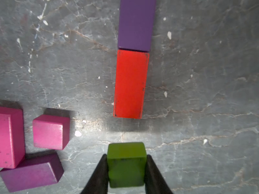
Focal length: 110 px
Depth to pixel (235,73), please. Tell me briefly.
12.2 cm from the camera.

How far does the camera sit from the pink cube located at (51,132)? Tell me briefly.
Roughly 11.1 cm.

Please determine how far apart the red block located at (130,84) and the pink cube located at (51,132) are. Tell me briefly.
Roughly 9.3 cm in a straight line.

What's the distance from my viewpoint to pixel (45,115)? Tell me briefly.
Roughly 11.9 cm from the viewpoint.

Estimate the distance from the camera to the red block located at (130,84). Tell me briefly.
About 10.4 cm from the camera.

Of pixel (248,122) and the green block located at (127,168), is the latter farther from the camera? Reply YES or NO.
NO

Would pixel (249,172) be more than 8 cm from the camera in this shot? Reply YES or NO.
YES

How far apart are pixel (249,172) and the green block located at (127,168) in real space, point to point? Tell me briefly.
They're about 18.7 cm apart.

